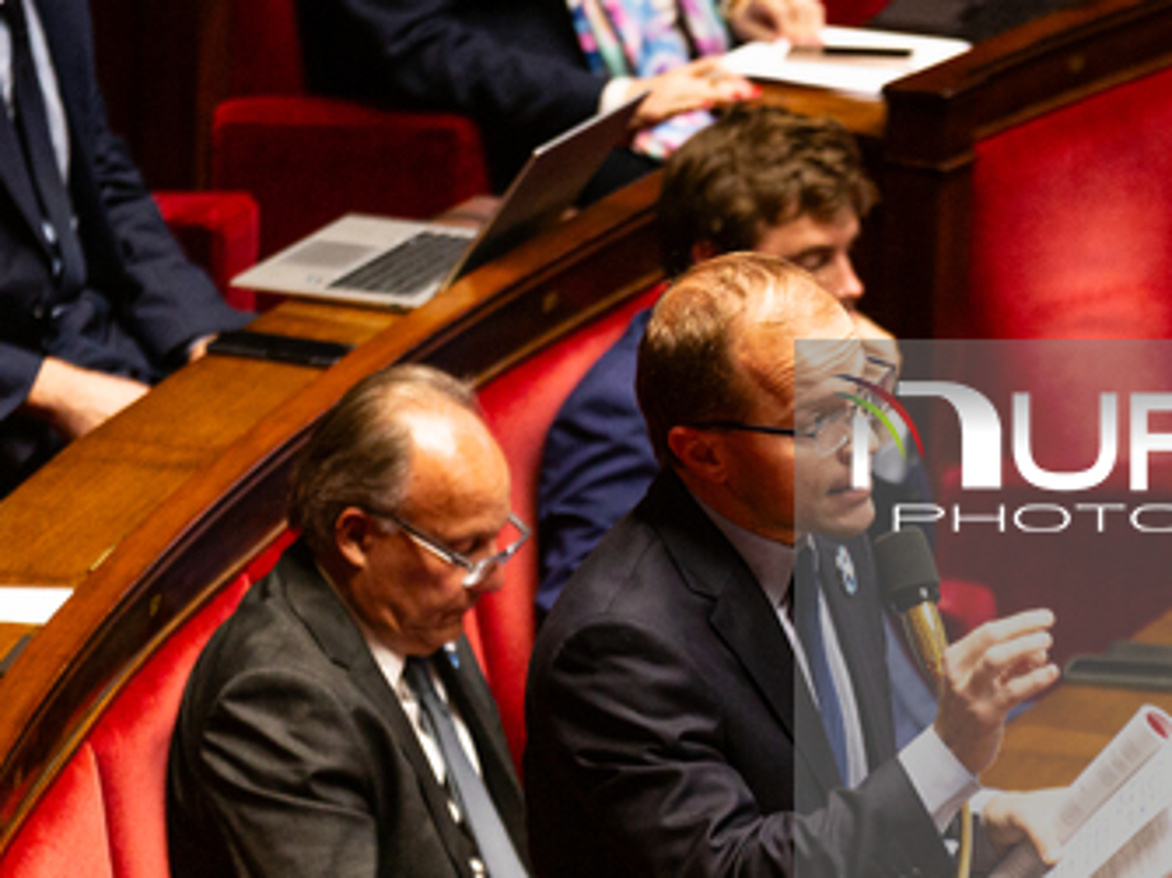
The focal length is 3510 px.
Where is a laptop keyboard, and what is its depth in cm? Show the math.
Pixel: (407, 267)
Edges: (337, 288), (467, 243)
Size in the image = √((467 − 337)² + (288 − 243)²) = 138 px
Real size ≈ 15.2 cm
Distance from the camera = focal length × real size ÷ size in the image = 3510 × 15.2 ÷ 138 = 386.6 cm
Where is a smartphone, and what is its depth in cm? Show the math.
Pixel: (278, 348)
Edges: (208, 344), (348, 351)
Size in the image = √((348 − 208)² + (351 − 344)²) = 140 px
Real size ≈ 14.6 cm
Distance from the camera = focal length × real size ÷ size in the image = 3510 × 14.6 ÷ 140 = 366.0 cm
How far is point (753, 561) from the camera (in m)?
2.52
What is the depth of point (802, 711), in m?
2.52
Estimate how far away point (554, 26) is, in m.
4.59
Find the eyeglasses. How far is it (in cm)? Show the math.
Pixel: (823, 418)
Edges: (690, 428), (893, 376)
Size in the image = √((893 − 690)² + (428 − 376)²) = 210 px
Real size ≈ 14.6 cm
Distance from the camera = focal length × real size ÷ size in the image = 3510 × 14.6 ÷ 210 = 244.0 cm
